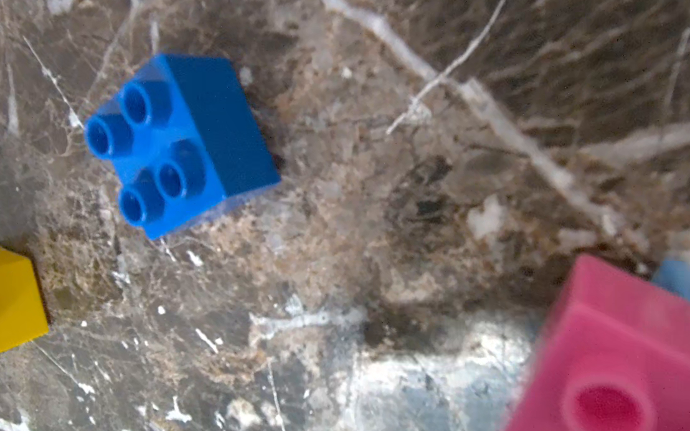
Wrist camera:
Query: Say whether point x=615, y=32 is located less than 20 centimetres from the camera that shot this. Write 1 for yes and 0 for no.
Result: 1
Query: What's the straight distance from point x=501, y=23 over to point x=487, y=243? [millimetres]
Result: 41 millimetres
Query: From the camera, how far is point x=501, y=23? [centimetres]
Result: 7.8 centimetres
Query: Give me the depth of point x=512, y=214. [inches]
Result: 3.3 inches
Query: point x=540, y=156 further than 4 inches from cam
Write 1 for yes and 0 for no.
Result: 0
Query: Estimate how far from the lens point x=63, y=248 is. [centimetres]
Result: 17.7 centimetres
